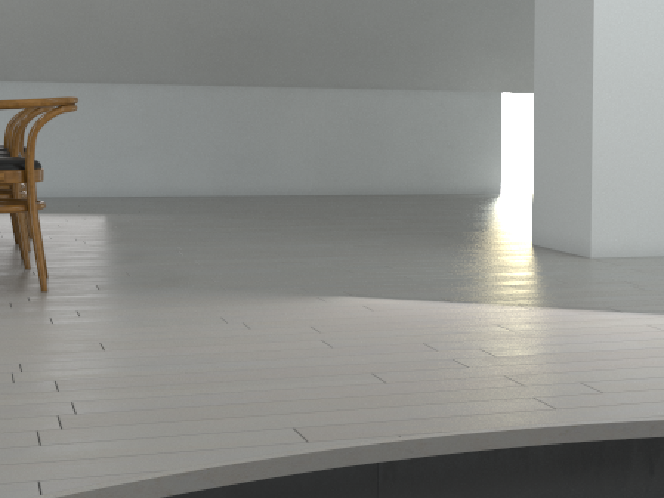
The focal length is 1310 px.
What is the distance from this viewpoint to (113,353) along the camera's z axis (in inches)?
147

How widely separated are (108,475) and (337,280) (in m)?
2.93

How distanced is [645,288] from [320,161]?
621 centimetres

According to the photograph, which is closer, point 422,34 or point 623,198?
point 623,198

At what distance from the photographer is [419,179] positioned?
1138cm

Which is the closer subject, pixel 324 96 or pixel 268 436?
pixel 268 436

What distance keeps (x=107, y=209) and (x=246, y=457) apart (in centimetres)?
689

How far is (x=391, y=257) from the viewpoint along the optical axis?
20.5ft

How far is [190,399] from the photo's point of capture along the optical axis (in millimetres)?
3150

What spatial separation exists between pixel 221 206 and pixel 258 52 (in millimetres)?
1514

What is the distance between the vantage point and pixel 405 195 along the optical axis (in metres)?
11.2

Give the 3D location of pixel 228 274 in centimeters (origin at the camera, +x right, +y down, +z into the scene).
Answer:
(-43, 10, 559)

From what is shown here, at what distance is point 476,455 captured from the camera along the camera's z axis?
2815mm

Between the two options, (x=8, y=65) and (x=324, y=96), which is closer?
(x=8, y=65)

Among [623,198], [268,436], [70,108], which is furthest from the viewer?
[623,198]

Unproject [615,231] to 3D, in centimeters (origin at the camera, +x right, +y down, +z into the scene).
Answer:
(138, -8, 630)

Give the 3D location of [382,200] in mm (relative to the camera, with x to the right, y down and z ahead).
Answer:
(405, -392, 10547)

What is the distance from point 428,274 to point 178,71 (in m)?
5.48

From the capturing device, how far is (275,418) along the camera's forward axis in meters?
2.95

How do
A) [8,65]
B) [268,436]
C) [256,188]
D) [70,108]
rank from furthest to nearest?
[256,188] → [8,65] → [70,108] → [268,436]

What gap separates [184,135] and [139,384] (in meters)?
7.63

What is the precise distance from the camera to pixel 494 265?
5950 mm

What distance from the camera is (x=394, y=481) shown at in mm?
2750
